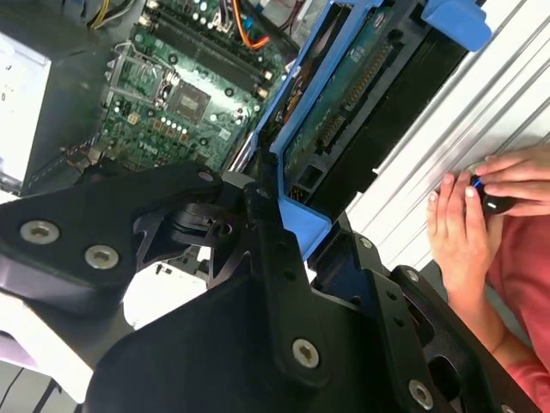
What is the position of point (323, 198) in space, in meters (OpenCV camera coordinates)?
(0.018, -0.002, 0.126)

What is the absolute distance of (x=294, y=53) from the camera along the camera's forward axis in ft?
1.095

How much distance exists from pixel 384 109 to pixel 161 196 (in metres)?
0.073

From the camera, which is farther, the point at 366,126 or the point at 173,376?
the point at 366,126

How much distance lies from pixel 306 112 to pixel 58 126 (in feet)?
1.019

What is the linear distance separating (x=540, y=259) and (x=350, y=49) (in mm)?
676

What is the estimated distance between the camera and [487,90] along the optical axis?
1.403 ft

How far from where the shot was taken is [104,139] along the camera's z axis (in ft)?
1.484

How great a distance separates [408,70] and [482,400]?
0.089m

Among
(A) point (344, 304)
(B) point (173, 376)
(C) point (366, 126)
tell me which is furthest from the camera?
(C) point (366, 126)

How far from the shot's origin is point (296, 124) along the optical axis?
0.478 ft

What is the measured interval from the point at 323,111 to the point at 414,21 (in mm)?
40

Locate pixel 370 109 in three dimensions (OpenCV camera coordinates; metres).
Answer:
(0.031, -0.030, 0.109)

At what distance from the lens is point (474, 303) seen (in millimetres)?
542

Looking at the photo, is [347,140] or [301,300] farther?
[347,140]

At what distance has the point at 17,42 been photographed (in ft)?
0.869

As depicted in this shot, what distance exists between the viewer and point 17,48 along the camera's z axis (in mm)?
267

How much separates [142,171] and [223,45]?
0.333 meters

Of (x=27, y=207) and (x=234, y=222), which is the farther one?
(x=234, y=222)

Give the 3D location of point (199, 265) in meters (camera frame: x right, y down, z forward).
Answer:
(-0.084, 0.069, 0.390)

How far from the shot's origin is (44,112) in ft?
0.986

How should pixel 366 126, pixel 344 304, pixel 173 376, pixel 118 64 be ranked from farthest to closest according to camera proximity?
pixel 118 64, pixel 366 126, pixel 344 304, pixel 173 376

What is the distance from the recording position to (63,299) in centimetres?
6.1
